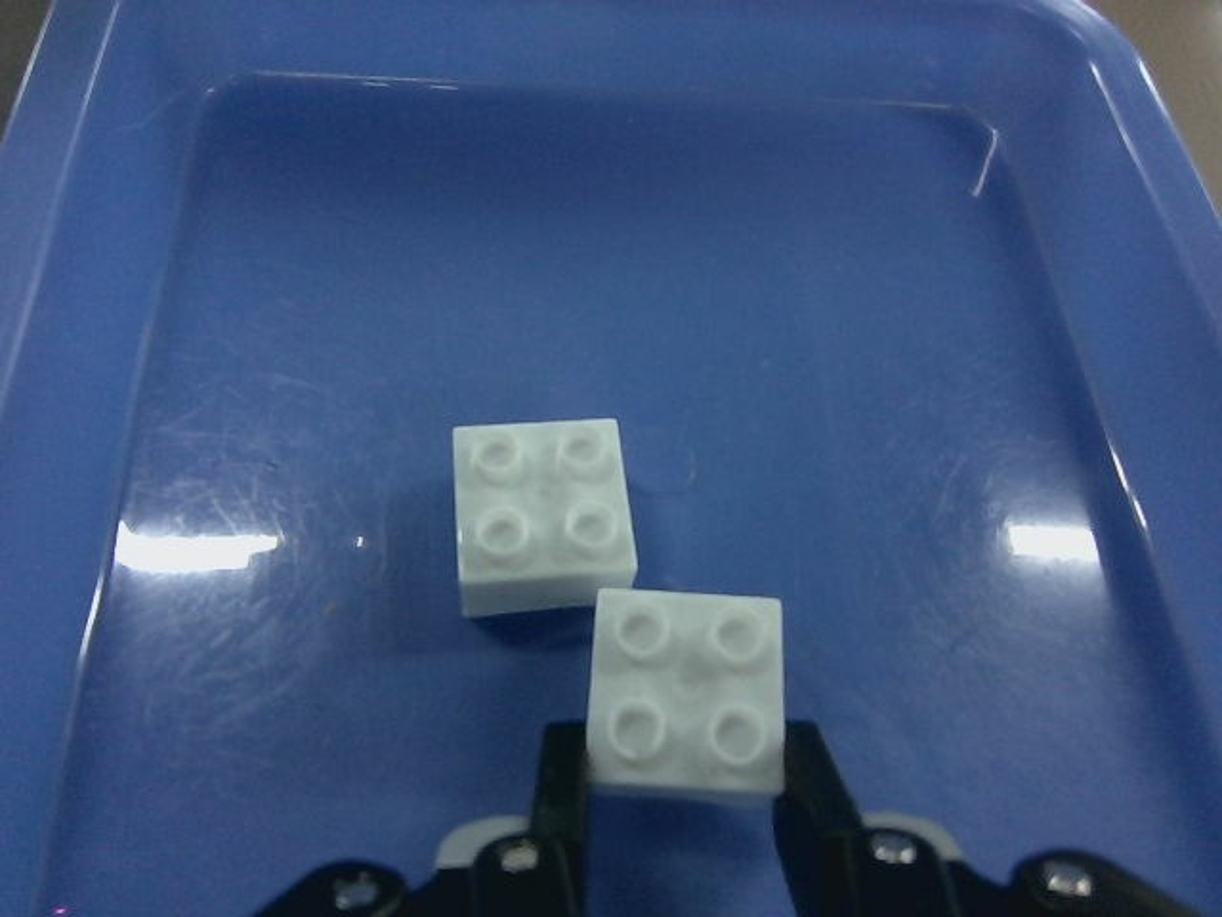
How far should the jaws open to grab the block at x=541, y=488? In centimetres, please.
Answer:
Just about 3.1cm.
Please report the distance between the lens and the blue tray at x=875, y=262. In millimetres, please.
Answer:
It's roughly 226mm from the lens.
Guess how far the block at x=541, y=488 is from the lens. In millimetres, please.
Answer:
165mm.
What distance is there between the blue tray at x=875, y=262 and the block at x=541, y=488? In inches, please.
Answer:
It's about 4.5in.
